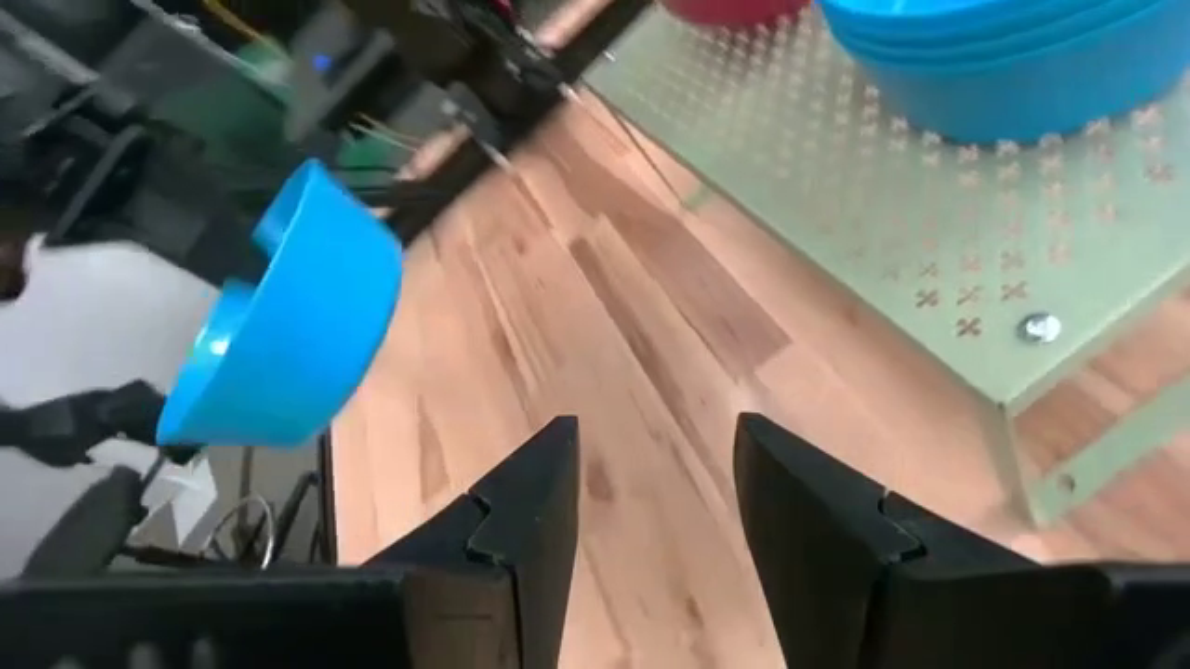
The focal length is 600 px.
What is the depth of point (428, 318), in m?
0.628
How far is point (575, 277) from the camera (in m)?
0.516
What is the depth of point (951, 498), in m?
0.275
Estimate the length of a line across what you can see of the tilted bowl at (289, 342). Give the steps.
True span ≈ 9.9 cm
Edges: (230, 445), (364, 205)
Span in the image = √((364 - 230)² + (445 - 205)²) = 275 px
